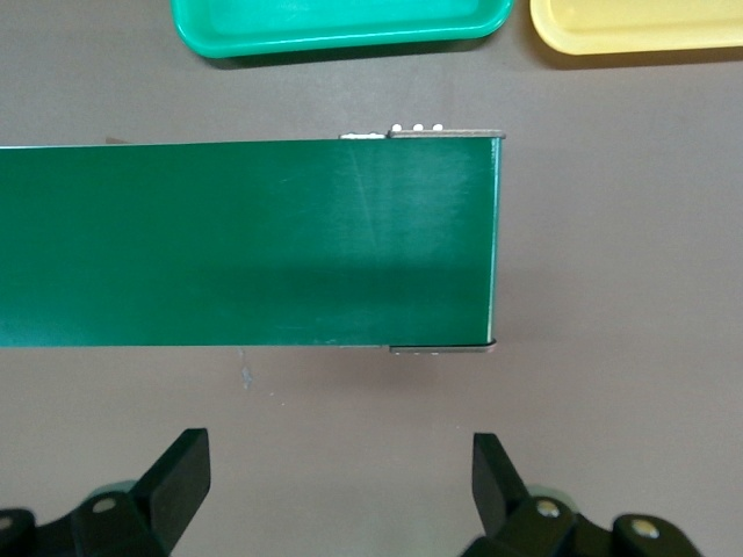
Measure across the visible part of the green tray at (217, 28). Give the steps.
Actual size ≈ 23.7 cm
Opposite edges: (177, 29), (496, 29)
Size in the image = 496 − 177 = 319 px
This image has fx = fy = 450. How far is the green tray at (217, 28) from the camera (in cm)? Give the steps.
Distance = focal length × actual size / size in the image = 450 × 23.7 / 319 = 33.4 cm
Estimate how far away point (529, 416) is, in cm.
42.5
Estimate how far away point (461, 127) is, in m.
0.367
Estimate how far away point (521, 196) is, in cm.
37.9
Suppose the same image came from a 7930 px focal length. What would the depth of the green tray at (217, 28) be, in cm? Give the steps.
Distance = focal length × actual size / size in the image = 7930 × 23.7 / 319 = 589.2 cm
